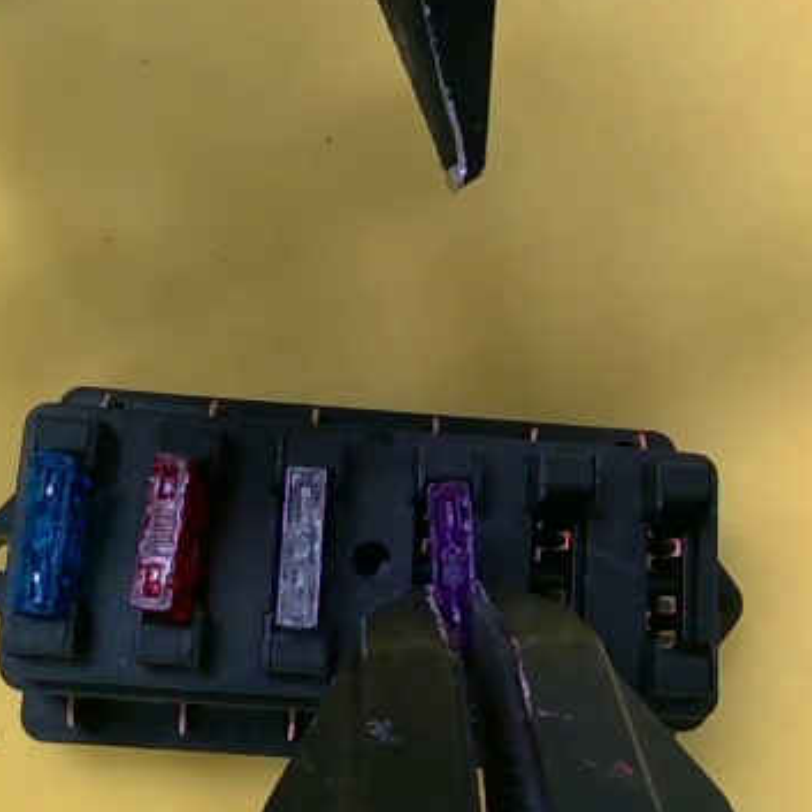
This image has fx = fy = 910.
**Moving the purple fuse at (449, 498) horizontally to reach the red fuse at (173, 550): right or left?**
left

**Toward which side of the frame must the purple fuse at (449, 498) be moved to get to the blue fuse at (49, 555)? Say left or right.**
left

